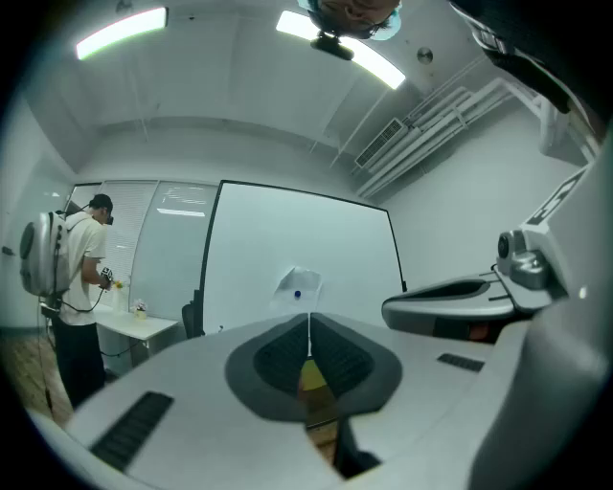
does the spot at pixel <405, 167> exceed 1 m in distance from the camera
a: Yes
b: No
a
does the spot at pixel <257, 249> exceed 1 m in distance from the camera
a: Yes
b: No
b
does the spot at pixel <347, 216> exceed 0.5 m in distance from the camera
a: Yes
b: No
a
